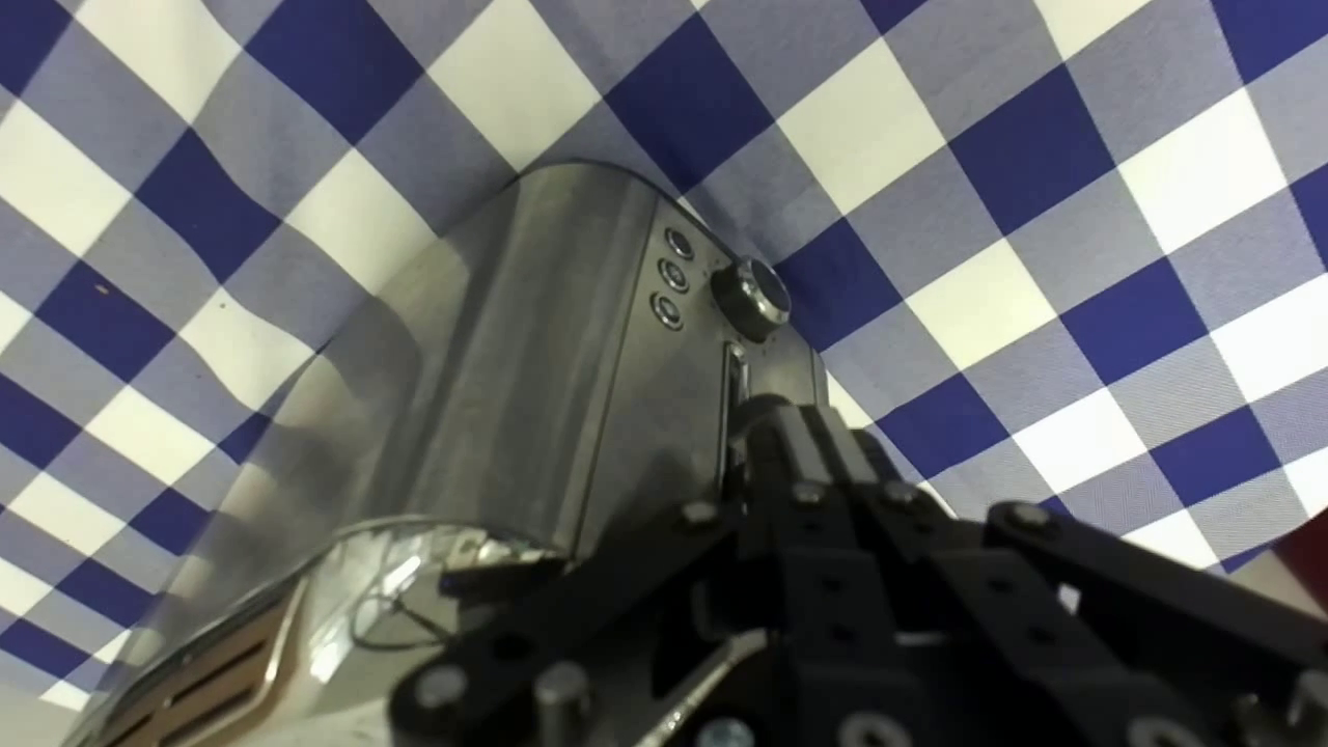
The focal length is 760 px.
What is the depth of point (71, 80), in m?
0.254
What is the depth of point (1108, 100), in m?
0.245
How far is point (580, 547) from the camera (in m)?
0.139
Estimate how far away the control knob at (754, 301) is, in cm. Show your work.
Actual span ~ 2.5 cm
Opposite edges: (730, 264), (774, 331)
Span in pixels = sqrt((774 - 730)**2 + (331 - 264)**2) = 80 px
Distance from the camera = focal length * actual span / span in pixels = 760 * 2.5 / 80 = 23.8 cm
